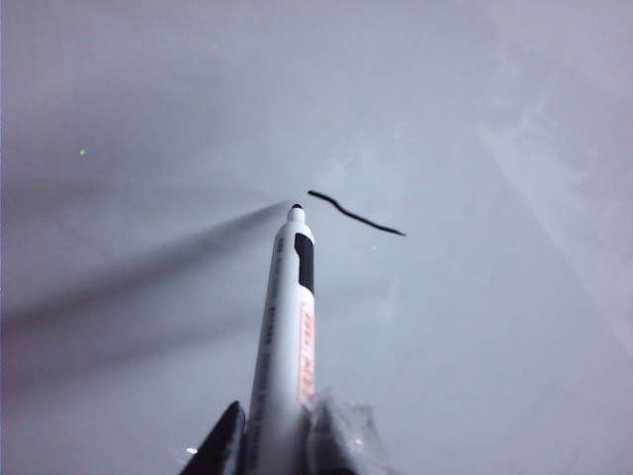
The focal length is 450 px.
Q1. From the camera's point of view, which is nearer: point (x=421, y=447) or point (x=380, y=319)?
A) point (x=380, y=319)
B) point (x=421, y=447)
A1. A

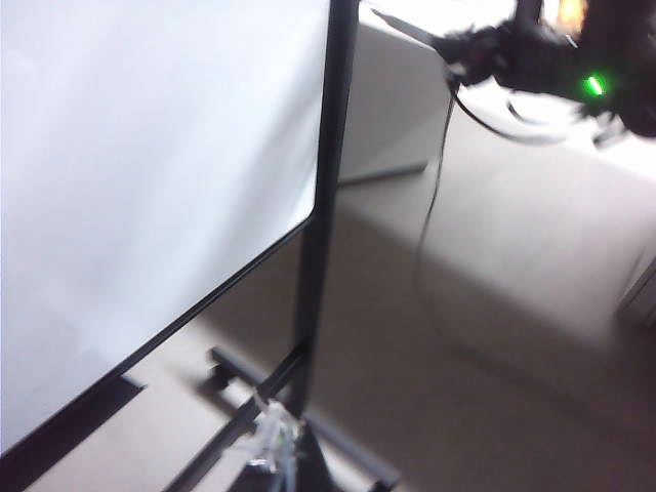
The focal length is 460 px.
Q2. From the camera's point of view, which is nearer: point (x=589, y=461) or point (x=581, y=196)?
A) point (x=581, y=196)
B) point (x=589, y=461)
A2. B

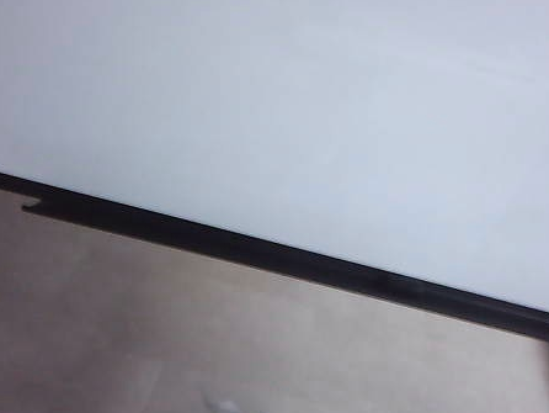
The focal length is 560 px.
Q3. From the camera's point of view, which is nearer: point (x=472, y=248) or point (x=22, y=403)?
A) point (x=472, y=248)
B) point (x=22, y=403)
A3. A

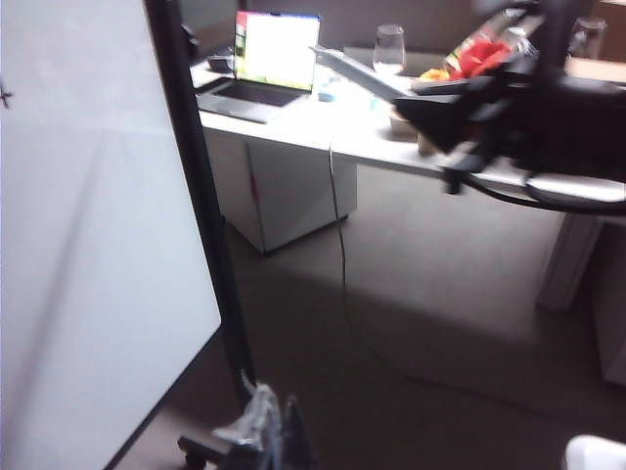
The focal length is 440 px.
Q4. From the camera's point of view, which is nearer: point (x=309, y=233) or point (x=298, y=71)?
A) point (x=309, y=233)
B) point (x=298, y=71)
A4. B

